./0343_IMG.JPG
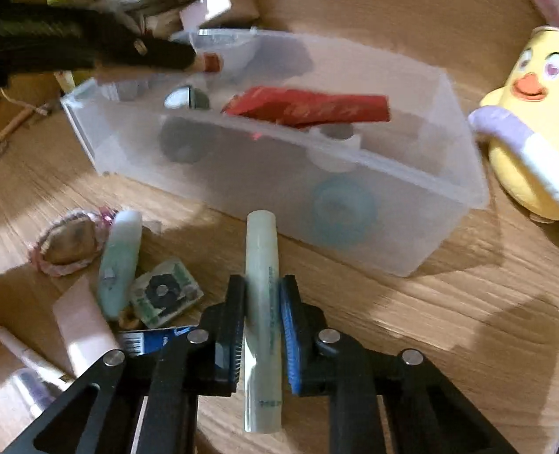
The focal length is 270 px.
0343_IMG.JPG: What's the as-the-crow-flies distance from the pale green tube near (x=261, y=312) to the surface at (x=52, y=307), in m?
About 0.121 m.
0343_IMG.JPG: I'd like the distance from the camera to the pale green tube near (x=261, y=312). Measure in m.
Roughly 0.108 m.
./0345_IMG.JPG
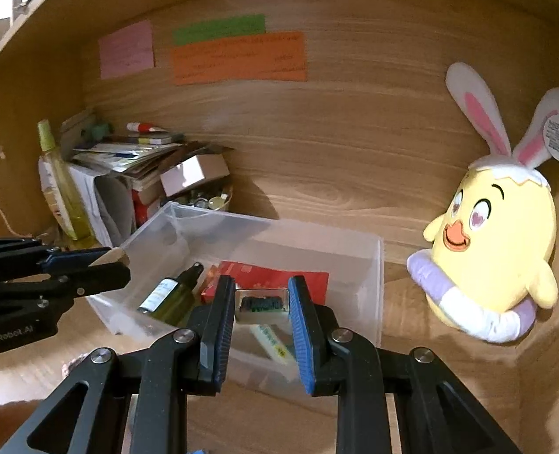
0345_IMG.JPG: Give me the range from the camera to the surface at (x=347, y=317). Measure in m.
Roughly 0.272 m.
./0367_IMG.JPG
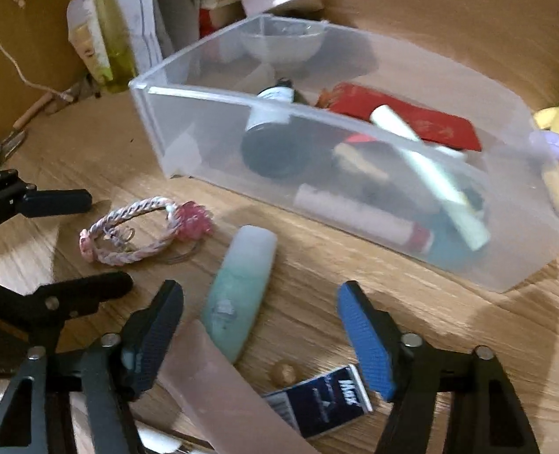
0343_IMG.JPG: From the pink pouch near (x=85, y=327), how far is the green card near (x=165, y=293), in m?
About 0.048 m, straight-line.
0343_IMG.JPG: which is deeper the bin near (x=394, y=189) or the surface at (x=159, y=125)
Farther: the surface at (x=159, y=125)
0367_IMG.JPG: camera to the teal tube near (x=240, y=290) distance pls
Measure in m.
Estimated at 0.124 m.
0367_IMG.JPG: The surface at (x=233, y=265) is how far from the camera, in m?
About 0.132 m.
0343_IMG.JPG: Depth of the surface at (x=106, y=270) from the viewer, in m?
The surface at (x=106, y=270) sits about 0.129 m away.
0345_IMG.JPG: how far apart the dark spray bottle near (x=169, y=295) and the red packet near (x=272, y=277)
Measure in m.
That's roughly 0.108 m.
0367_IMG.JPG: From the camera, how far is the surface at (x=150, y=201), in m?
0.161 m or so.
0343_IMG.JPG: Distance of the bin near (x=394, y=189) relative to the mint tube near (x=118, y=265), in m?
About 0.144 m.
